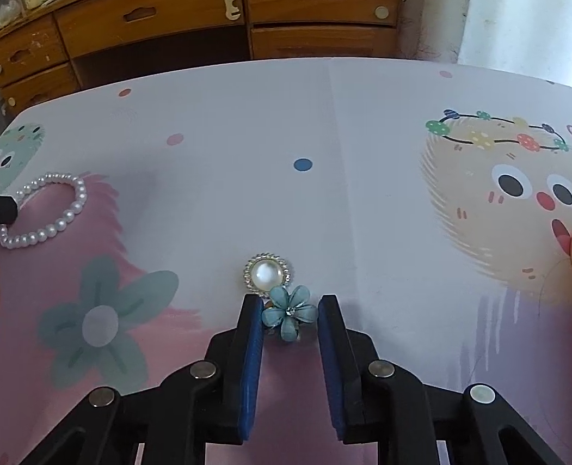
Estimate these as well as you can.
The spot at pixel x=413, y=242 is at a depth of sixteen centimetres.
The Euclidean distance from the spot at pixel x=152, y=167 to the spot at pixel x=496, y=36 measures forty-six centimetres.
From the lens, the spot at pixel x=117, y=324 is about fourteen centimetres away.
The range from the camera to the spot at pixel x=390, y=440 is five centimetres.
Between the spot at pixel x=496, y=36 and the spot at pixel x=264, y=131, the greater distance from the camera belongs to the spot at pixel x=496, y=36.
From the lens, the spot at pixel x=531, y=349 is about twelve centimetres away.
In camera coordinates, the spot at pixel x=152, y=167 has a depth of twenty centimetres.
